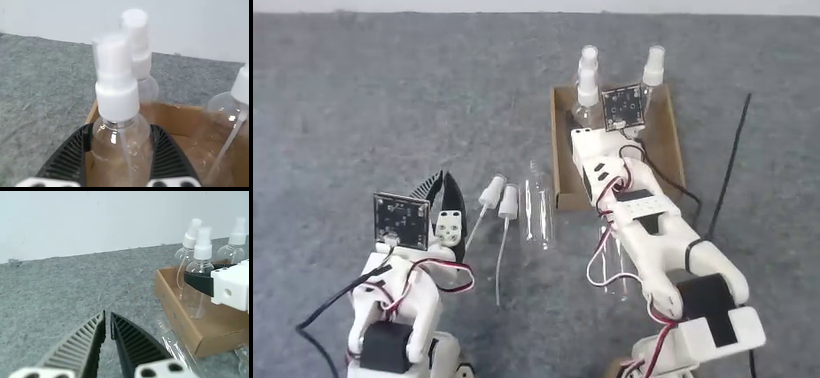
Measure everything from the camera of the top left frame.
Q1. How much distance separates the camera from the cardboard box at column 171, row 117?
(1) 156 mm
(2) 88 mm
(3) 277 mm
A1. 3

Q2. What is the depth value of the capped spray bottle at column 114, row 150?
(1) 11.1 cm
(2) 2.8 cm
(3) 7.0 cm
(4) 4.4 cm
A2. 1

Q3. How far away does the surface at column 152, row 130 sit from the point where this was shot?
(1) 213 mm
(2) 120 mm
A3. 2

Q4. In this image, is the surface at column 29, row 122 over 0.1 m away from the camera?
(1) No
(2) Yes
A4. 2

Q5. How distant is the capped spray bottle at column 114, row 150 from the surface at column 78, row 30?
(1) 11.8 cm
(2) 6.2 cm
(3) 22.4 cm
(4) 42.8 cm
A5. 4

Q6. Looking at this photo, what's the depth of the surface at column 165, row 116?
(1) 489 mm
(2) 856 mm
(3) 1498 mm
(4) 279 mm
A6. 4

